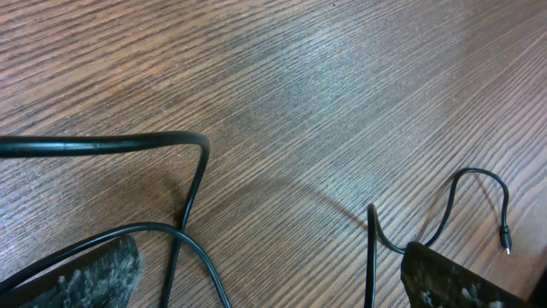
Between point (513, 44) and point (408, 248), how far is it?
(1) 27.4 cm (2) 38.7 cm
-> 1
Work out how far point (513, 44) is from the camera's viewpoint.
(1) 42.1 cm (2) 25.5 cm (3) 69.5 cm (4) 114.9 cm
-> 2
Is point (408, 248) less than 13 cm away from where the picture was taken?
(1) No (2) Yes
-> 2
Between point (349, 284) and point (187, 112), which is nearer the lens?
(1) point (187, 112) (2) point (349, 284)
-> 1
